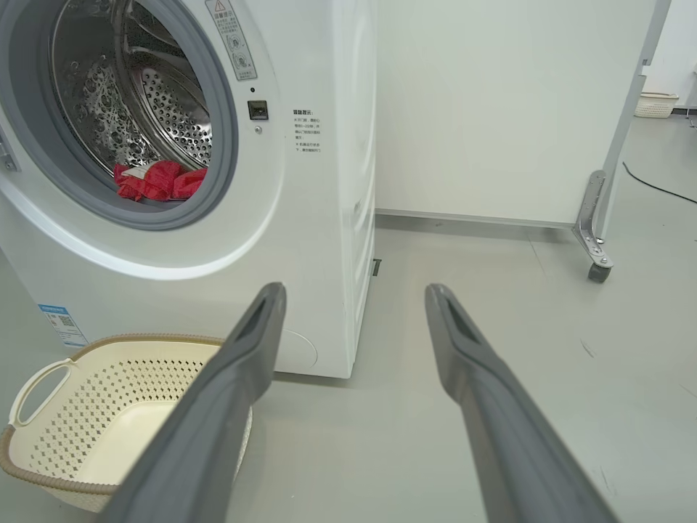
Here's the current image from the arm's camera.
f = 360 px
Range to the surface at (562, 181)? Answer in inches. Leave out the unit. 35.7
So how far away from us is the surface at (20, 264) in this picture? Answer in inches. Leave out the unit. 21.6
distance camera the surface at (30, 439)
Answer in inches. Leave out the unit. 16.4
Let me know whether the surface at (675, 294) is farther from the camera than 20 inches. yes
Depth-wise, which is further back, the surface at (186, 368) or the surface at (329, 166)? surface at (186, 368)
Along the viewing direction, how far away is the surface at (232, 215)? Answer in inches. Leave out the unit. 18.3
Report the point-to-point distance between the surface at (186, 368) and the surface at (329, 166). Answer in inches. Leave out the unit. 15.3
